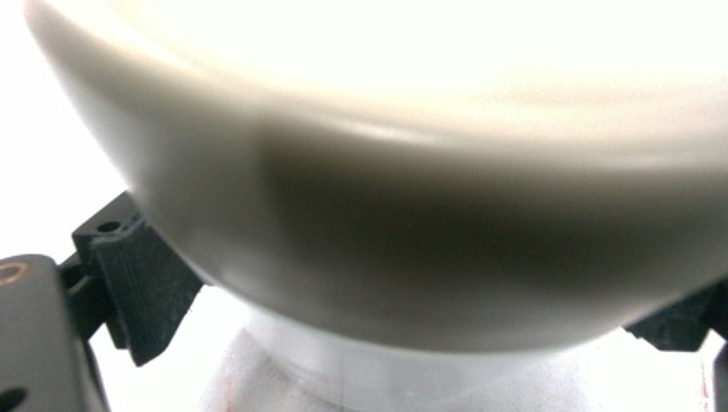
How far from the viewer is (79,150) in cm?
15.7

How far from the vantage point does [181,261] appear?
79mm

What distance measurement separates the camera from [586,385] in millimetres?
113

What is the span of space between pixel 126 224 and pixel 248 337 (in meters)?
0.05

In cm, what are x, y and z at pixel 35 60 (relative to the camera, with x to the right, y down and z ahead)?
(-16.5, -7.3, 18.6)

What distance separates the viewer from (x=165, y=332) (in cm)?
7.4

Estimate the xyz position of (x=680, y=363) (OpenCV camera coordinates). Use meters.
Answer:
(0.094, 0.047, 0.110)

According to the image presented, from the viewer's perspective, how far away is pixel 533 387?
0.09 m

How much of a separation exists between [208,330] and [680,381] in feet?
0.49

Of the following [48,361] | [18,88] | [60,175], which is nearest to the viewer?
[48,361]

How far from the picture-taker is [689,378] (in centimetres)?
11.8

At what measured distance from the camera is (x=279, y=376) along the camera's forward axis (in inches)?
3.63

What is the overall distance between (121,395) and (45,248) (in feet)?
0.17

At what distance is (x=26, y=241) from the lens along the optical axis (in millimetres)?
123

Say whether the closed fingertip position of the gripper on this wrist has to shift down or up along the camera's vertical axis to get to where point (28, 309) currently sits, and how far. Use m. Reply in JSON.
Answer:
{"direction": "down", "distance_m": 0.020}

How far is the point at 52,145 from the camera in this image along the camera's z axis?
0.515 feet

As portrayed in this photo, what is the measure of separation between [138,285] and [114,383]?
5.9 centimetres

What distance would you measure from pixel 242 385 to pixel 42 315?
52mm

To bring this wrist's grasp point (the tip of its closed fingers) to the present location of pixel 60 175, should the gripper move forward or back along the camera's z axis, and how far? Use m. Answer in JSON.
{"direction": "forward", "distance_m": 0.041}

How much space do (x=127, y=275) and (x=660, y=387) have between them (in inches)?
5.96

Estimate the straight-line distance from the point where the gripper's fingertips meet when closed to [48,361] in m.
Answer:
0.08

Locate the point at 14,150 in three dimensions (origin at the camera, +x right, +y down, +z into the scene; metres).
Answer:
(-0.145, -0.023, 0.154)

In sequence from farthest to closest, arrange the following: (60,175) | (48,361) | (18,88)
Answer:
(18,88)
(60,175)
(48,361)

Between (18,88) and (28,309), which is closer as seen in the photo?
(28,309)

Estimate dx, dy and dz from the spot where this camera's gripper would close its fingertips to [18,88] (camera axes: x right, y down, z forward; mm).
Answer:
(-167, -51, 66)
